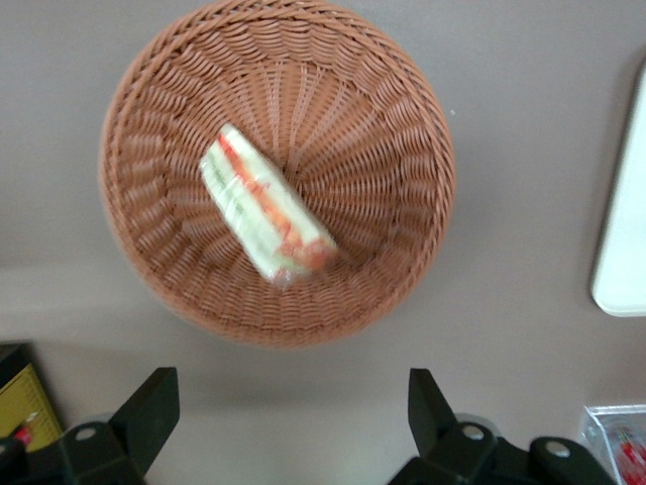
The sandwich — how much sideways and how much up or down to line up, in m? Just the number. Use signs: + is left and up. [0.028, 0.055]
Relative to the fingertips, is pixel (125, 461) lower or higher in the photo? lower
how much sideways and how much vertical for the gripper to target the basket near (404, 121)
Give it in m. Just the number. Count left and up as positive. [-0.079, 0.128]
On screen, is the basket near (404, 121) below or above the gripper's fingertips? above
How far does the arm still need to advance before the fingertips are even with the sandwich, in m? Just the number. 0.124
